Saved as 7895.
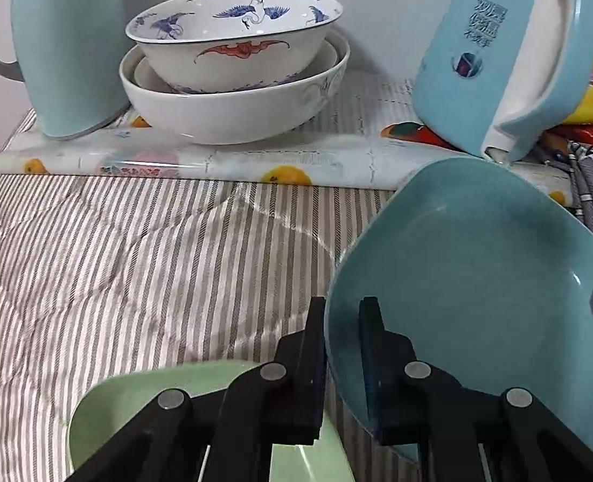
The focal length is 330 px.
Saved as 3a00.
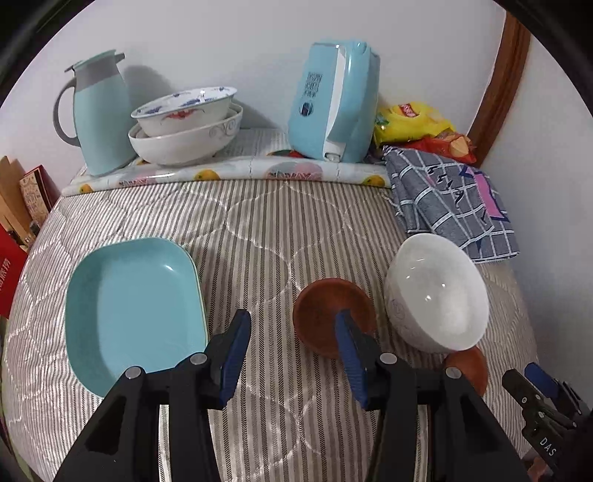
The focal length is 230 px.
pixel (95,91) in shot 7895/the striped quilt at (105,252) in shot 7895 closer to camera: striped quilt at (105,252) in shot 7895
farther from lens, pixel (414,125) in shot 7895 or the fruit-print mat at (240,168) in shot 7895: pixel (414,125) in shot 7895
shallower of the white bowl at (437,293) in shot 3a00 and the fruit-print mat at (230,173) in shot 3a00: white bowl
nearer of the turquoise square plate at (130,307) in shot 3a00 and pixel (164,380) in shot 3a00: pixel (164,380) in shot 3a00
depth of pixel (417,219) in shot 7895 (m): 0.144
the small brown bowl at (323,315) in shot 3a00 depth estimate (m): 0.199
